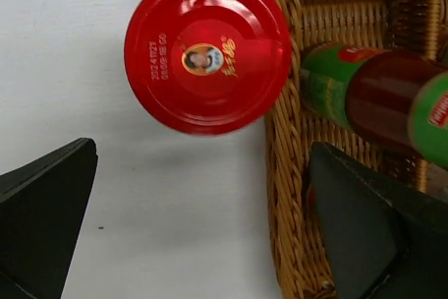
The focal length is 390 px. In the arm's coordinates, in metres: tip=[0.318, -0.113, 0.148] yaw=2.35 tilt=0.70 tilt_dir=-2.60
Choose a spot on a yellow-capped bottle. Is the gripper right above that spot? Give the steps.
Yellow-capped bottle: at (399, 97)
Going straight down, the gripper lands at: (197, 142)
Offset right in the image ≈ 0.093 m
Offset up in the image ≈ 0.015 m
Image right, in the arm's axes = (cos(yaw), sin(yaw)) = (cos(2.35), sin(2.35)) = (-0.703, 0.711)
Image up, in the arm's axes = (-sin(yaw), cos(yaw)) = (-0.711, -0.703)
Move = offset right × image right + offset up × image up = 0.093 × (-0.703, 0.711) + 0.015 × (-0.711, -0.703) = (-0.076, 0.056) m
Target = tip + move = (0.318, -0.113) + (-0.076, 0.056) = (0.242, -0.057) m
Distance to move = √((-0.076)² + 0.056²) = 0.094 m
Lined up (within 0.02 m)? 0.094 ≥ 0.02, so no
